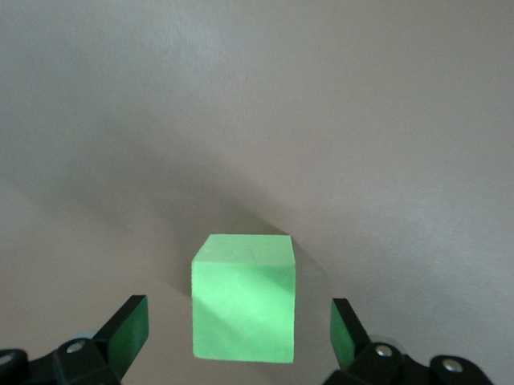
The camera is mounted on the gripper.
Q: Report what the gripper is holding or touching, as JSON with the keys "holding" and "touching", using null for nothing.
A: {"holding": null, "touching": null}
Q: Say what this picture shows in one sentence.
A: A light green block sits on a plain greyish surface, between the open black fingers of a gripper with green inner pads.
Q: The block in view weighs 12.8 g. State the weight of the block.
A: The block weighs 12.8 g.
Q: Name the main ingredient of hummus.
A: Chickpeas
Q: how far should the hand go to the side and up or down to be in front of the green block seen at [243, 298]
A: Roughly 2 mm to the right and 5 mm up.
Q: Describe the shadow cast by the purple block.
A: The block is green, not purple.
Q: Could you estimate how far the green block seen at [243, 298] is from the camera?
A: Depth: 170 mm.
